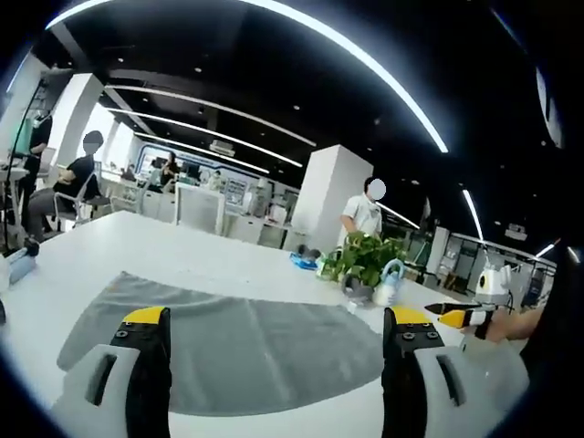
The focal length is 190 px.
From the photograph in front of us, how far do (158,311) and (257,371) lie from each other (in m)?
0.245

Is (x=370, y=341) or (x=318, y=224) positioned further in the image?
(x=318, y=224)

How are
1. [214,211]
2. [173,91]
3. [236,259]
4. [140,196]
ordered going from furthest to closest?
[173,91], [140,196], [214,211], [236,259]

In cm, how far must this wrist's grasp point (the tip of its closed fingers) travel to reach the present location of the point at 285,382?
23.2

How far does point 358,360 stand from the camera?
319 mm

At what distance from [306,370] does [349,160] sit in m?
3.878

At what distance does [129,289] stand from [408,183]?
505.2cm

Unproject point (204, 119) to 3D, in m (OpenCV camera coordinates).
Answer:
(-2.052, -2.634, 4.196)

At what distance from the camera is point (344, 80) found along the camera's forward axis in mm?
1893

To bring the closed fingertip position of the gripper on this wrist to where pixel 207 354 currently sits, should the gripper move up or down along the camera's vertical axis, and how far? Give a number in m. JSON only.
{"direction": "down", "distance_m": 0.169}

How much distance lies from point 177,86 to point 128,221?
3.584 m

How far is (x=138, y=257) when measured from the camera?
465mm

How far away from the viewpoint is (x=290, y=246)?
12.643 ft

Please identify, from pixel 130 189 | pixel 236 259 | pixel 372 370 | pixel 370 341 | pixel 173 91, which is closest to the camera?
pixel 372 370

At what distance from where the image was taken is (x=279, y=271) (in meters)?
0.842

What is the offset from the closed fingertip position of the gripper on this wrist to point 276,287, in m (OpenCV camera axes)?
(-0.023, 0.178, 0.522)

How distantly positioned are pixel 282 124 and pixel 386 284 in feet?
12.311

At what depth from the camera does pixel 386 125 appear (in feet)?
7.984

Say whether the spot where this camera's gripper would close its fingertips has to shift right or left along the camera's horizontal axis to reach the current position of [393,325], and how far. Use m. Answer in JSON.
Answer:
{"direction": "right", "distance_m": 0.063}

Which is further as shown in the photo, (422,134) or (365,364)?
(422,134)

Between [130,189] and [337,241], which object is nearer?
[130,189]

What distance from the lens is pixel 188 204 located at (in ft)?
4.165

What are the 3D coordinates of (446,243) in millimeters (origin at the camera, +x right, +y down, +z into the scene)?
(6017, 782, 5252)

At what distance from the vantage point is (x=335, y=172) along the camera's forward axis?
11.583 feet

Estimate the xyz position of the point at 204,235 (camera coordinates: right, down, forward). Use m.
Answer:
(-0.448, 0.078, 1.026)

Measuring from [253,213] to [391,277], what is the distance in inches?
126.59

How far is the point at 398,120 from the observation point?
7.217ft
